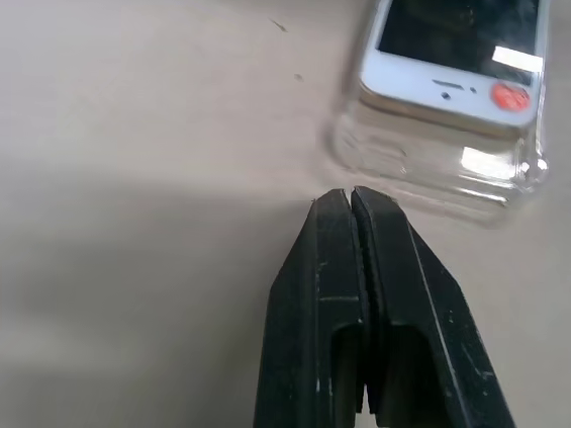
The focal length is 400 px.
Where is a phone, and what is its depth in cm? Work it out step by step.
Location: (455, 53)
Edge pixels: (372, 26), (546, 40)
Size in the image = sqrt((546 - 372)^2 + (40 - 26)^2) = 175 px
True size ≈ 5.2 cm
Distance = focal length * true size / size in the image = 400 * 5.2 / 175 = 11.9 cm
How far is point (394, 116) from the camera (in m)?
0.11
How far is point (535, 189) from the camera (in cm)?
10.4
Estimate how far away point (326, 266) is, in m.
0.07
